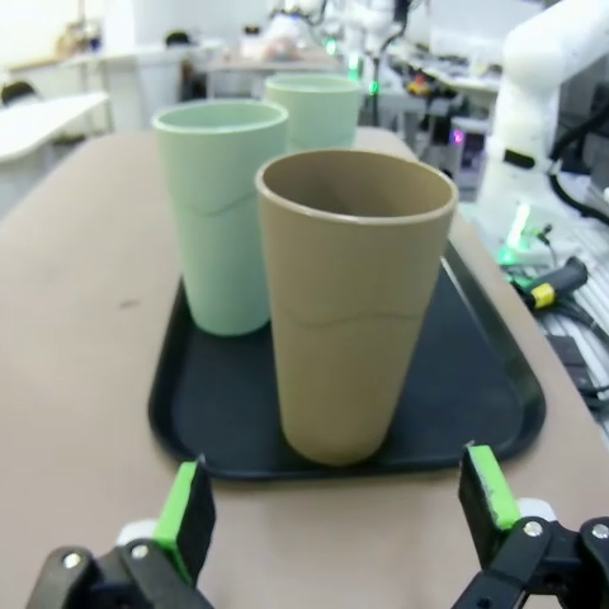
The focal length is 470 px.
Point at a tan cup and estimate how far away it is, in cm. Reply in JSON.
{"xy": [354, 222], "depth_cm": 15.8}
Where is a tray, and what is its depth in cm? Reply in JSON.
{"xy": [213, 396], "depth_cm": 30.2}
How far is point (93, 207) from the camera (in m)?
0.55
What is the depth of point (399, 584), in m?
0.20
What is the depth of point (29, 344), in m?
0.34
